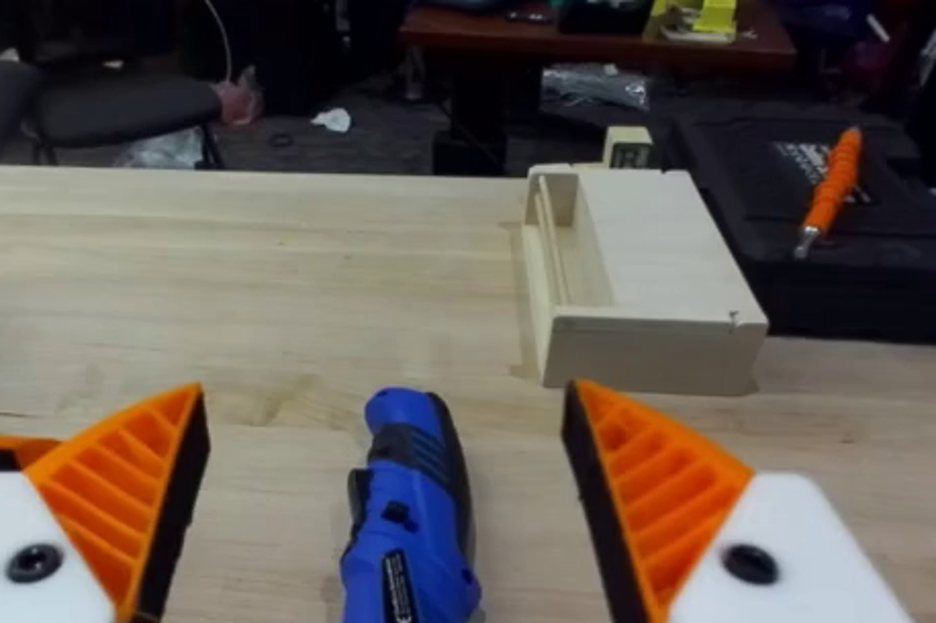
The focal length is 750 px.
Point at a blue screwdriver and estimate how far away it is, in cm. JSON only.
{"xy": [411, 542], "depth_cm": 29.8}
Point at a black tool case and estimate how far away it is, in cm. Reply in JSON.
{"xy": [855, 205], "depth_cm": 46.0}
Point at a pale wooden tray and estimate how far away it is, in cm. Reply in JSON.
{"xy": [632, 276], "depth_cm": 42.6}
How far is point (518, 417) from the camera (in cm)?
41.0
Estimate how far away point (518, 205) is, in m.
0.603
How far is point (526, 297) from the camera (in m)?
0.501
